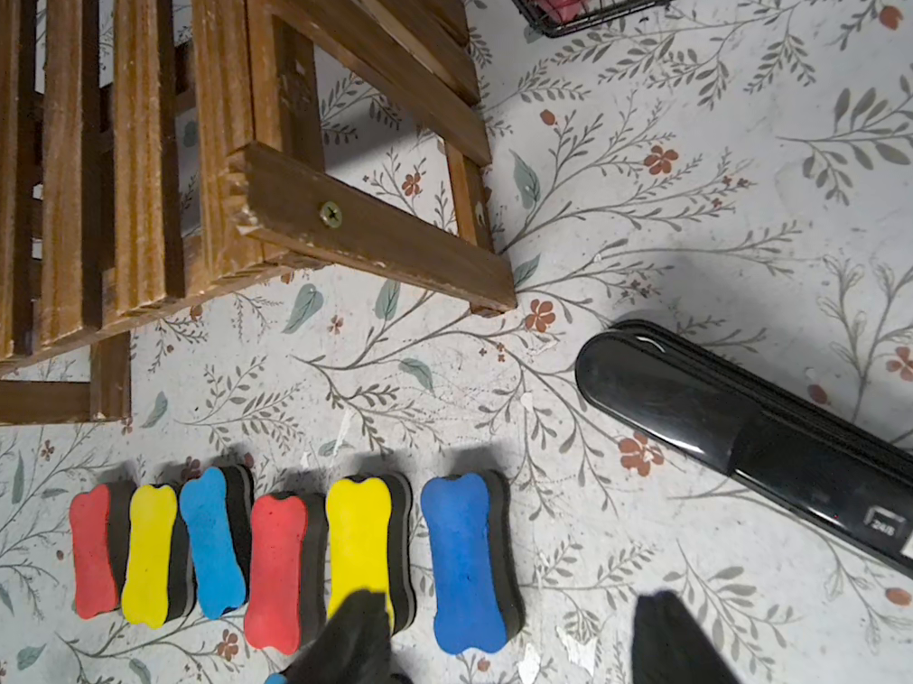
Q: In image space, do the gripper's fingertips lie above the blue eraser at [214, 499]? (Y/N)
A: N.
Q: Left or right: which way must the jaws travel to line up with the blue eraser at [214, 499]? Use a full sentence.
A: To bring the tool in line with the blue eraser at [214, 499], nudge it left.
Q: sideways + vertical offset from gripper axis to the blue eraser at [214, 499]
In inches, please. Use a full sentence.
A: The in-plane displacement from the gripper axis to the blue eraser at [214, 499] amounts to 6.7 inches to the left and 6.6 inches down.
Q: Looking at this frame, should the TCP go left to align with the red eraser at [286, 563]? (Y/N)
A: Y
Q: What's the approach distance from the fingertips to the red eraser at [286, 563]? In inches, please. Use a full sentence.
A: For the fingertips to be even with the red eraser at [286, 563], the arm must advance 6.1 inches.
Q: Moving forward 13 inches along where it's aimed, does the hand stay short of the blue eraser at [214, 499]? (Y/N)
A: N
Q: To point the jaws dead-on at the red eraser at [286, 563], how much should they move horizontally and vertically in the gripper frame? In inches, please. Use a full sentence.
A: The in-plane displacement from the gripper axis to the red eraser at [286, 563] amounts to 4.7 inches to the left and 6.9 inches down.
